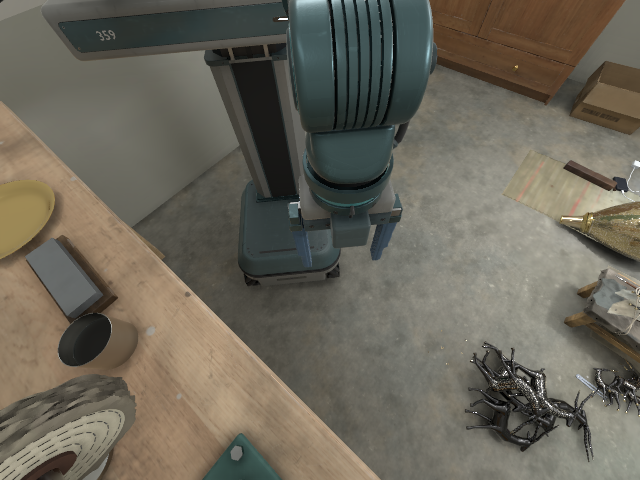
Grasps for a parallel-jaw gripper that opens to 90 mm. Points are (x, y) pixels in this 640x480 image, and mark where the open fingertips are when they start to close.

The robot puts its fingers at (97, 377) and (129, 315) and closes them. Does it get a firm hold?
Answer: Yes

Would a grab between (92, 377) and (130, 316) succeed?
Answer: Yes

